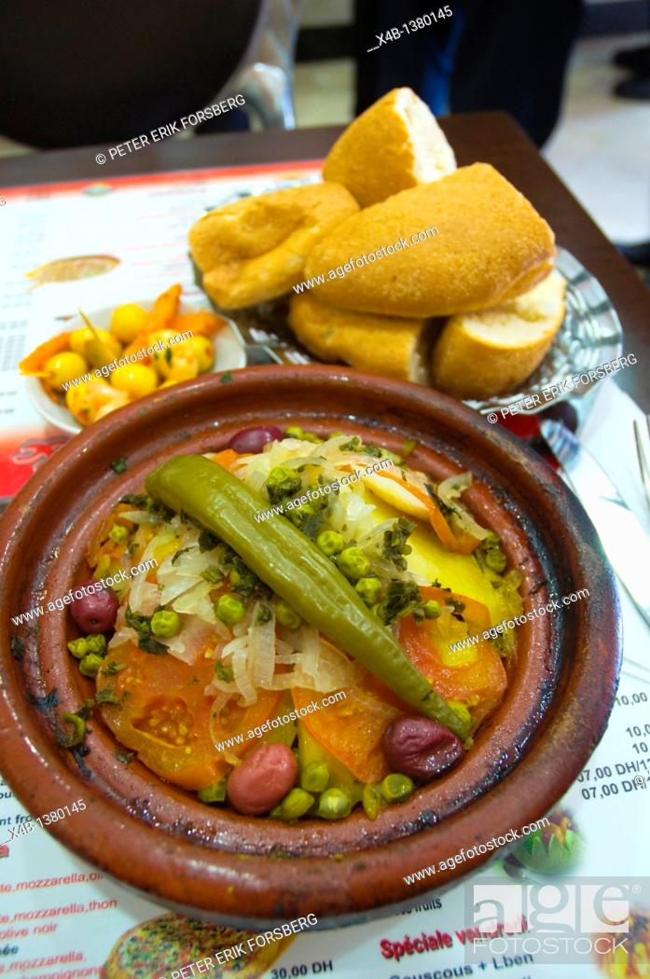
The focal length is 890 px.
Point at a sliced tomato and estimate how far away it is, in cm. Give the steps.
Pixel: (168, 713)
Opposite edges: (106, 657), (227, 770)
Size in the image = sqrt((227 - 106)^2 + (770 - 657)^2) = 166 px
Real size: about 4.9 cm
Distance = focal length * real size / size in the image = 890 * 4.9 / 166 = 26.3 cm
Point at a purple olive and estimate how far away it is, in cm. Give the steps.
Pixel: (420, 747)
Opposite edges: (381, 740), (462, 756)
Size in the image = sqrt((462 - 381)^2 + (756 - 740)^2) = 83 px
Real size: about 2.3 cm
Distance = focal length * real size / size in the image = 890 * 2.3 / 83 = 24.7 cm
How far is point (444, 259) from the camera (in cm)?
35.8
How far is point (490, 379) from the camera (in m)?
0.377
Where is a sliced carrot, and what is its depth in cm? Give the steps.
Pixel: (435, 517)
Opposite edges: (384, 471), (470, 553)
Size in the image = sqrt((470 - 384)^2 + (553 - 471)^2) = 119 px
Real size: about 4.0 cm
Distance = focal length * real size / size in the image = 890 * 4.0 / 119 = 29.9 cm
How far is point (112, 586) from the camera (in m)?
0.288
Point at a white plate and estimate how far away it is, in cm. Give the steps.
Pixel: (103, 318)
Opposite edges: (28, 396), (232, 328)
Size in the image = sqrt((232 - 28)^2 + (396 - 328)^2) = 215 px
Real size: about 10.2 cm
Distance = focal length * real size / size in the image = 890 * 10.2 / 215 = 42.2 cm
